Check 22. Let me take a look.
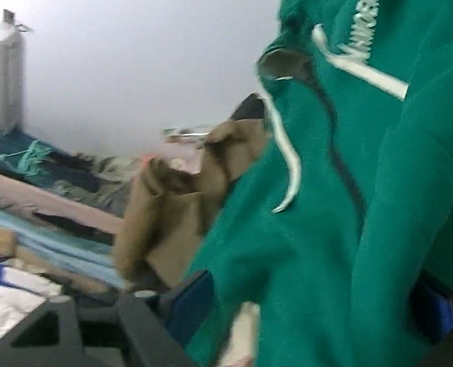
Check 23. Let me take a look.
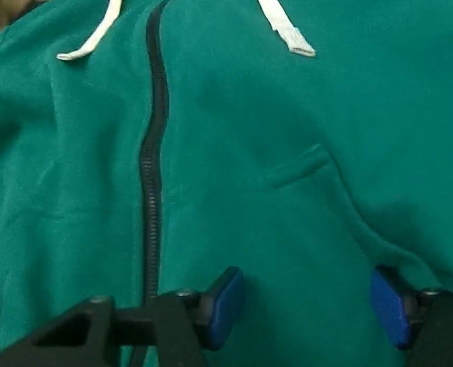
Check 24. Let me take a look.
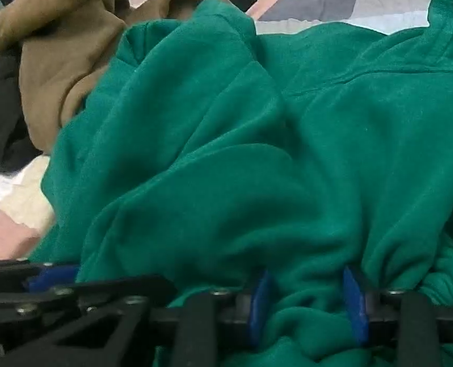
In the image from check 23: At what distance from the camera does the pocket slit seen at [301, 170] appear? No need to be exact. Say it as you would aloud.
Seven inches.
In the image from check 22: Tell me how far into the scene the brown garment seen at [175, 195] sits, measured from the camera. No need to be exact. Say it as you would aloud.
Thirty-one inches.
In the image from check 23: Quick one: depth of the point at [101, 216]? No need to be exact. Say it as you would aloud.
Nine inches.
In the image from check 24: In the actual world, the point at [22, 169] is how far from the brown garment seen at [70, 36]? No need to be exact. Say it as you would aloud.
Eight inches.
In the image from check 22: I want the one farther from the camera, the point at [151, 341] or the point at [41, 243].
The point at [41, 243].
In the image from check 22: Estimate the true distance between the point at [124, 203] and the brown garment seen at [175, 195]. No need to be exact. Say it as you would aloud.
Fifty-six inches.
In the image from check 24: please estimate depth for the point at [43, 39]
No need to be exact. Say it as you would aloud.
Twenty-one inches.
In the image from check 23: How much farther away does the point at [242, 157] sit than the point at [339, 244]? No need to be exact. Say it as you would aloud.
Two inches.
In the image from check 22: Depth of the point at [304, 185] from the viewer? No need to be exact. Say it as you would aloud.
Eighteen inches.
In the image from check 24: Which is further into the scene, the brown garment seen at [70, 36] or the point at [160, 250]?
The brown garment seen at [70, 36].
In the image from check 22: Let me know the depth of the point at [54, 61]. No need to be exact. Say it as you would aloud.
Seventy-nine inches.
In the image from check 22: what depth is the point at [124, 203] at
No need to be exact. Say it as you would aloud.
Eighty-four inches.
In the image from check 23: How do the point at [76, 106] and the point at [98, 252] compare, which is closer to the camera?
The point at [98, 252].
